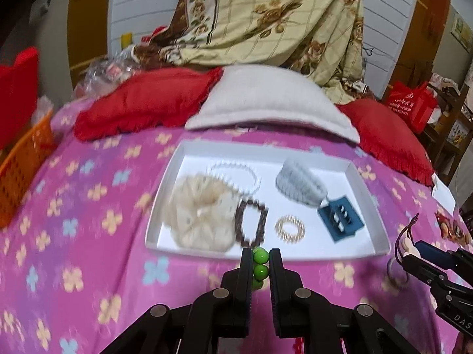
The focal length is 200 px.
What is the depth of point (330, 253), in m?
0.271
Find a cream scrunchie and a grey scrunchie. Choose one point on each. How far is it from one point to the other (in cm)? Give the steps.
Cream scrunchie: at (201, 215), depth ≈ 24.1 cm
Grey scrunchie: at (299, 186), depth ≈ 29.8 cm
Difference across the image ≈ 13.8 cm
Depth difference = 29.8 - 24.1 = 5.7 cm
Straight-line distance = sqrt(difference across the image^2 + depth difference^2) = sqrt(13.8^2 + 5.7^2) = 14.9 cm
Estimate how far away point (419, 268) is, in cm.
14.3
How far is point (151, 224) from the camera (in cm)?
22.4
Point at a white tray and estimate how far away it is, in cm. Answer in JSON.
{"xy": [381, 235], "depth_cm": 27.6}
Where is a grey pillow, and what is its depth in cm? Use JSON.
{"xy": [265, 101], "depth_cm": 40.5}
